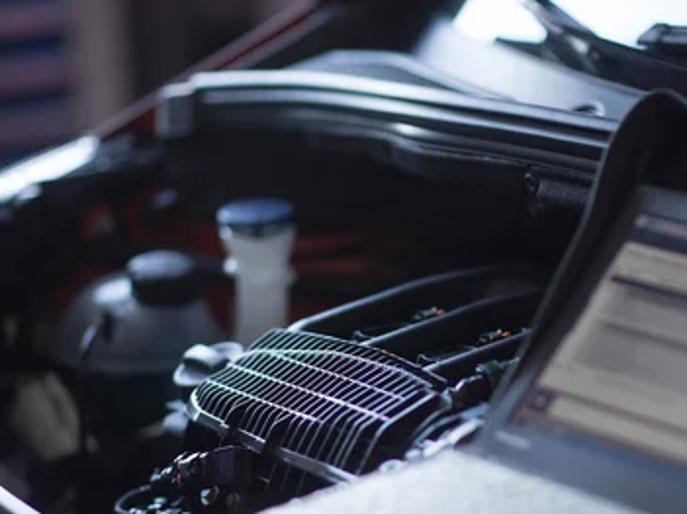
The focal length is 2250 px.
the engine cover camera range = 157 cm
